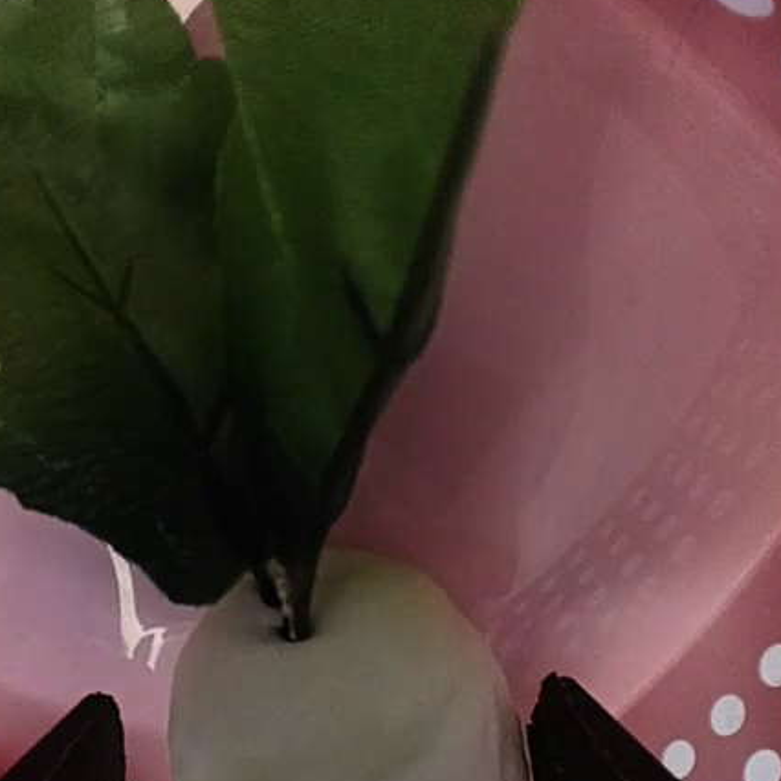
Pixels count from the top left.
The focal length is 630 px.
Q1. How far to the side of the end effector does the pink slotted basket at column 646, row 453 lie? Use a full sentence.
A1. For the fingers to line up with the pink slotted basket at column 646, row 453, the hand should shift 55 millimetres to the right.

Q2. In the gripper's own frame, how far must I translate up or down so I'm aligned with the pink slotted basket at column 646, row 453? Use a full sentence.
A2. The up/down offset of the pink slotted basket at column 646, row 453 from the tool axis, in the gripper's frame, is 38 millimetres up.

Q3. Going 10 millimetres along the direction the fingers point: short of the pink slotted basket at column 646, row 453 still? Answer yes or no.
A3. Yes.

